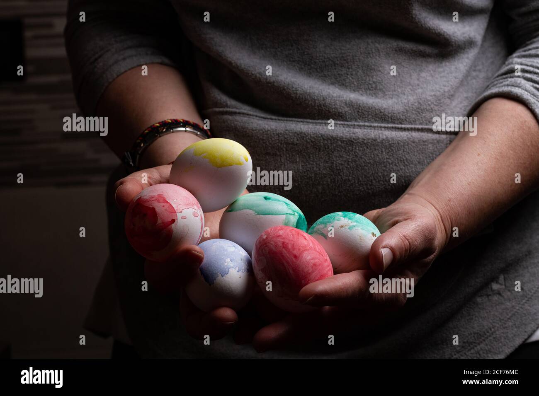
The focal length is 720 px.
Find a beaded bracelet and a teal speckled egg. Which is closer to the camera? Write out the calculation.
Beaded bracelet: pixel (158, 134), depth ~ 52.7 cm
Teal speckled egg: pixel (258, 217), depth ~ 47.3 cm
Compare the depths: 47.3 < 52.7
Answer: teal speckled egg
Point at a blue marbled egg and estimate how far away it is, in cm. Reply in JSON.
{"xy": [222, 277], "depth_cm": 44.7}
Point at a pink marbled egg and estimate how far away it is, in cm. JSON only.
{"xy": [289, 264], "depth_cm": 44.1}
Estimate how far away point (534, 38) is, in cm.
55.0
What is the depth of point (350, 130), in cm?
52.2
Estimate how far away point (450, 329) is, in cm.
51.8
